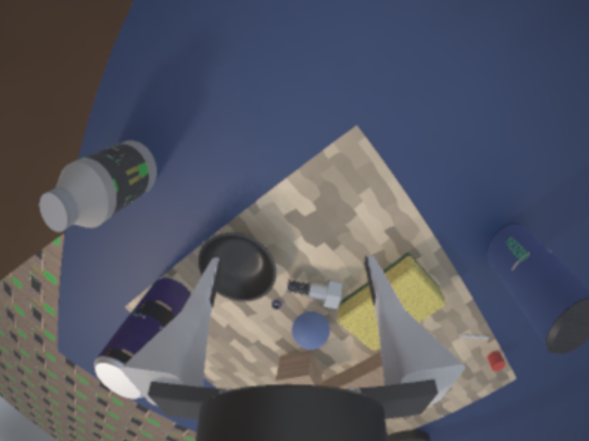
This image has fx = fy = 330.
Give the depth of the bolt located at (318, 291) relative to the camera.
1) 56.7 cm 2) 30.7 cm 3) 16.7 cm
2
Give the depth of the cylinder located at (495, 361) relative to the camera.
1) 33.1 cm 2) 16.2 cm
1
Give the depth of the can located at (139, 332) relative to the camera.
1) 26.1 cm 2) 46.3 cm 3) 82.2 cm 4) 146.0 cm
1
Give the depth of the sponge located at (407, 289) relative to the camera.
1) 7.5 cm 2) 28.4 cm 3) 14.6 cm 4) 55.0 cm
2
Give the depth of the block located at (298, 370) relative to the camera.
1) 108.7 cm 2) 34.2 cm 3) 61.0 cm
2
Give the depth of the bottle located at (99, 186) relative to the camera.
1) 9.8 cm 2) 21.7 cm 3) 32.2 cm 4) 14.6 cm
2
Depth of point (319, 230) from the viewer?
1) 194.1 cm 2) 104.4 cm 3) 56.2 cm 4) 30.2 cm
4
